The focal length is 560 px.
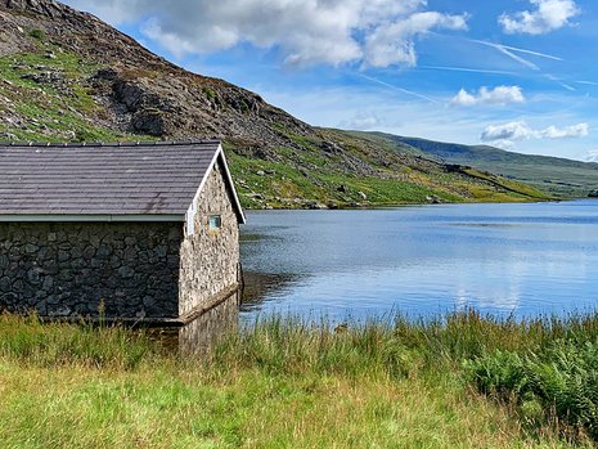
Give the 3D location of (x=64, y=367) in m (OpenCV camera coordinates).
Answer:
(-4.12, 2.52, 10.22)

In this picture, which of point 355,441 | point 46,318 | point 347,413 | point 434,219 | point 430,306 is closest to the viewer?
point 355,441

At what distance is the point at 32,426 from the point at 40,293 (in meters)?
10.8

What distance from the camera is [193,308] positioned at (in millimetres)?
17574

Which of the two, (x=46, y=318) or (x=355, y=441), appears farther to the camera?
(x=46, y=318)

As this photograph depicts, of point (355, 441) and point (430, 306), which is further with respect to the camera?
point (430, 306)

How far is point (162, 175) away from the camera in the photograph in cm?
1762

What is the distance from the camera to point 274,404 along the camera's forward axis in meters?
8.23

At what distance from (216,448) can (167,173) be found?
12428 millimetres

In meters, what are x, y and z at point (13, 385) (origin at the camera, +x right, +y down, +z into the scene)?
(-4.17, 2.36, 8.53)

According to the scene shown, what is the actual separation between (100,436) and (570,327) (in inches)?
435

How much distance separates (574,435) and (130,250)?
12.6 m

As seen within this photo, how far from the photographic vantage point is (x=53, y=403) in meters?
7.47

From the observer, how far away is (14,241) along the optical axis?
1654cm

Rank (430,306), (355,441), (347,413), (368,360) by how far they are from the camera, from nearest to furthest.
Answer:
(355,441) < (347,413) < (368,360) < (430,306)

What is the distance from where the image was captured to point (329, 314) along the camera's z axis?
67.2 feet

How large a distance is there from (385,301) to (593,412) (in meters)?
15.9

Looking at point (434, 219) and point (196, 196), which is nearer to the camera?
point (196, 196)

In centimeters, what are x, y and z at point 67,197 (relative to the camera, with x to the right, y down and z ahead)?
(-670, -79, 1676)

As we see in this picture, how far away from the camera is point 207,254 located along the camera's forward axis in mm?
19066

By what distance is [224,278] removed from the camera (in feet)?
70.1

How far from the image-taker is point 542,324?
43.4 feet

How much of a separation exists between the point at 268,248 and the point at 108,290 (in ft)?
77.0
